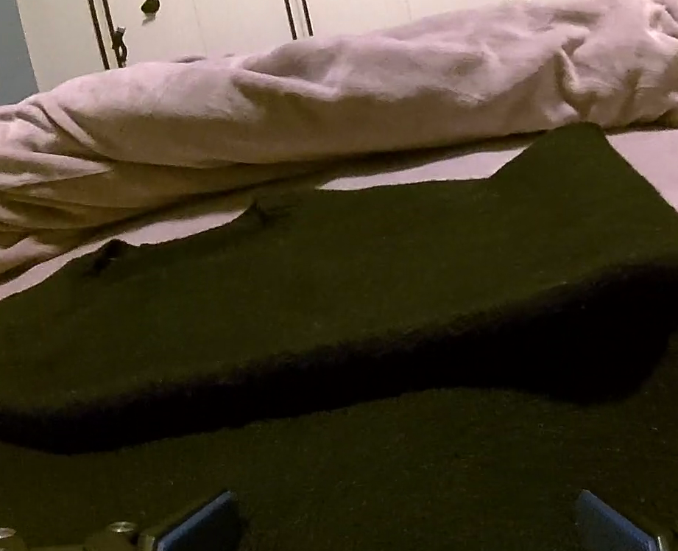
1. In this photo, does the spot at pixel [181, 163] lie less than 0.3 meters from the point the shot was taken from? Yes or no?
No
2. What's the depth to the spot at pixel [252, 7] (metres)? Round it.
1.99 meters
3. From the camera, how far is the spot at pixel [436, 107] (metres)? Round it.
0.47 meters
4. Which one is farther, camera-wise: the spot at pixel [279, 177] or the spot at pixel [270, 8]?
The spot at pixel [270, 8]
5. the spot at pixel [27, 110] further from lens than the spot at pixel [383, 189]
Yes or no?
Yes
